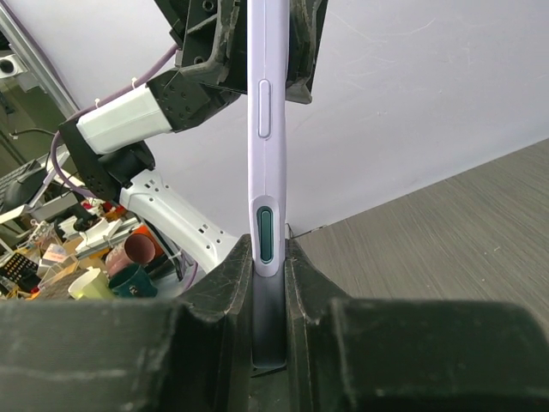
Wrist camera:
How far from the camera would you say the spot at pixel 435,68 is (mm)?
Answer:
About 676 mm
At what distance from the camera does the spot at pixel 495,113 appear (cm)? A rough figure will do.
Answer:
About 71 cm
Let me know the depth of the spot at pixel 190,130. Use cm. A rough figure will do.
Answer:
About 73 cm
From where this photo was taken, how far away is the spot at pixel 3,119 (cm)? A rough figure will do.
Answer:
About 231 cm
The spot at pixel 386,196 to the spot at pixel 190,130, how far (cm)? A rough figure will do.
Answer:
About 48 cm
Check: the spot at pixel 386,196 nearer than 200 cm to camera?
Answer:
Yes
